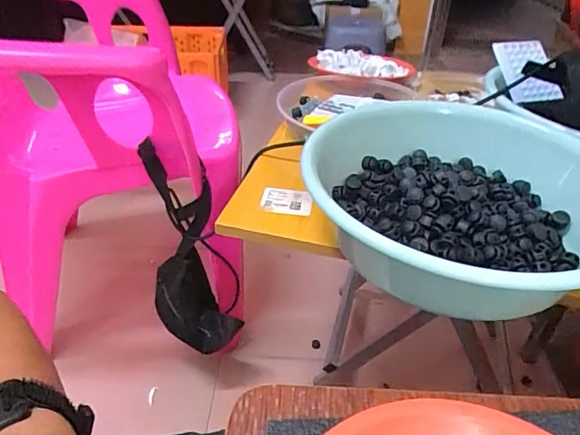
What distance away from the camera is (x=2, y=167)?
30.53 inches

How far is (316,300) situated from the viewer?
43.14 inches

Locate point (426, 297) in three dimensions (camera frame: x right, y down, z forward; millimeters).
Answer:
(109, 64, 369)

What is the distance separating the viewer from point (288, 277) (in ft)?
3.764

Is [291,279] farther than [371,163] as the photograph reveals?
Yes

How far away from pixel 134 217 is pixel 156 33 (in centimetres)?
52.2

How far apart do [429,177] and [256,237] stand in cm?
19.7

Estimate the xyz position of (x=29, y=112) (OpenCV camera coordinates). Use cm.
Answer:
(-53.4, -21.6, 94.1)

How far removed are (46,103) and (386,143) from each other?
77.4 centimetres

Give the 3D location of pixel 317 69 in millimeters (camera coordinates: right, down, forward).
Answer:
(54, -291, 901)

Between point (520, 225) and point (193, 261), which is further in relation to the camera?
point (193, 261)

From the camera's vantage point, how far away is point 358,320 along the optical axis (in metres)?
1.124

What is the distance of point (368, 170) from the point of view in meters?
0.521

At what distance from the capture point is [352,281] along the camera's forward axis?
3.556 feet

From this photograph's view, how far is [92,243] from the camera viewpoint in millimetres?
1289

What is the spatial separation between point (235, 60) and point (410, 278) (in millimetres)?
2193

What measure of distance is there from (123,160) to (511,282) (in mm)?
633

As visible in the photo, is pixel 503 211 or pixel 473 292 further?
pixel 503 211

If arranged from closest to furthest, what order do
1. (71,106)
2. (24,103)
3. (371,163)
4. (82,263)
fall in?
(371,163) < (71,106) < (24,103) < (82,263)

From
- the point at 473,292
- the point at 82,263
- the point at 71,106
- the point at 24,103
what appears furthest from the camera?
the point at 82,263

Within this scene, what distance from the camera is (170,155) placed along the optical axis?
760 mm

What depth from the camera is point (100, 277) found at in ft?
4.026

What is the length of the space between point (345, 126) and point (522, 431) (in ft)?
1.167
